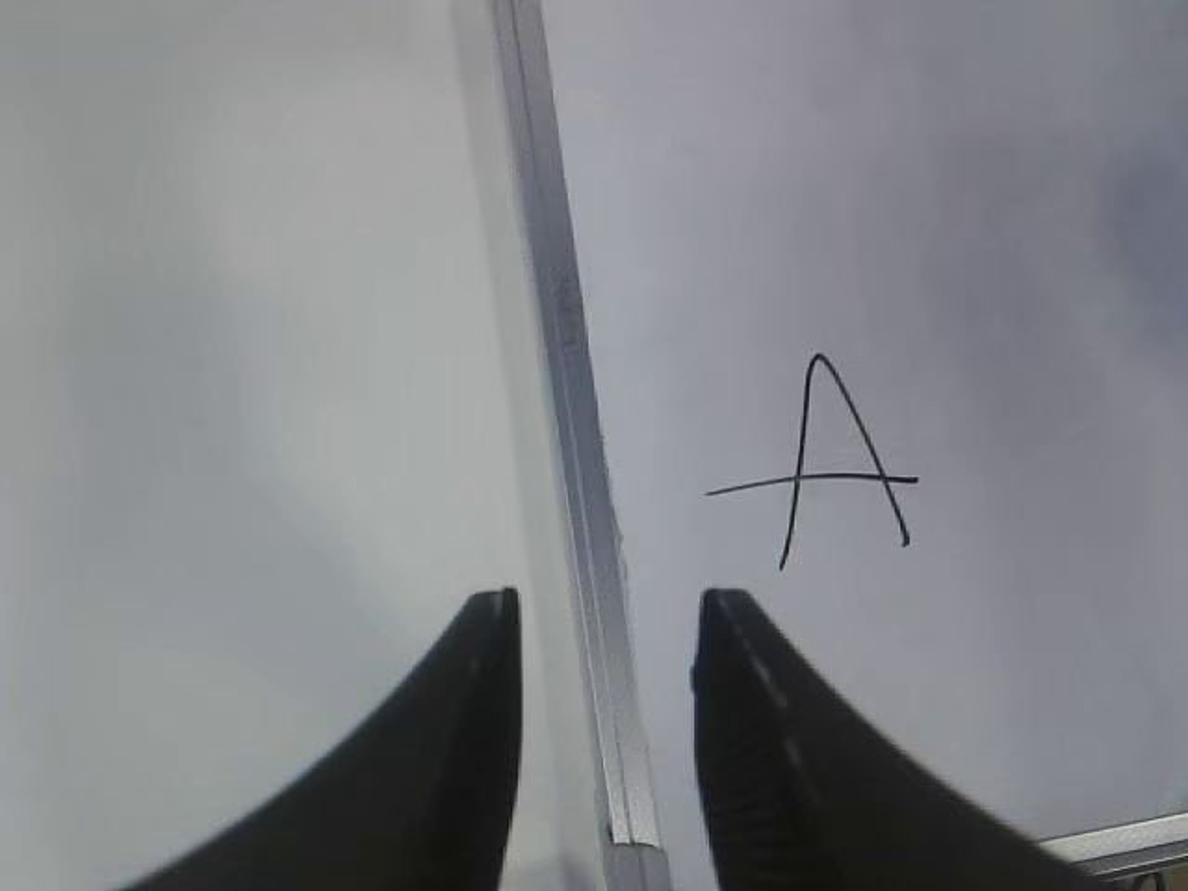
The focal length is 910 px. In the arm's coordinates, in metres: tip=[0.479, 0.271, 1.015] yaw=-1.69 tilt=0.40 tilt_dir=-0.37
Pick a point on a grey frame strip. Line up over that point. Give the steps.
Grey frame strip: pixel (637, 864)
Where the gripper would land: (535, 501)
Gap right in the image ≈ 0.042 m
Gap up in the image ≈ -0.143 m
Image right, in the arm's axes = (cos(yaw), sin(yaw)) = (cos(-1.69), sin(-1.69)) = (-0.119, -0.993)
Image up, in the arm's axes = (-sin(yaw), cos(yaw)) = (0.993, -0.119)
Move = gap right * image right + gap up * image up = 0.042 * (-0.119, -0.993) + (-0.143) * (0.993, -0.119) = (-0.147, -0.025) m
Goal = tip + move = (0.479, 0.271) + (-0.147, -0.025) = (0.332, 0.246) m
Distance to move = sqrt((-0.147)^2 + (-0.025)^2) = 0.149 m
Lined up before the move (within 0.02 m)? 0.149 >= 0.02, so no
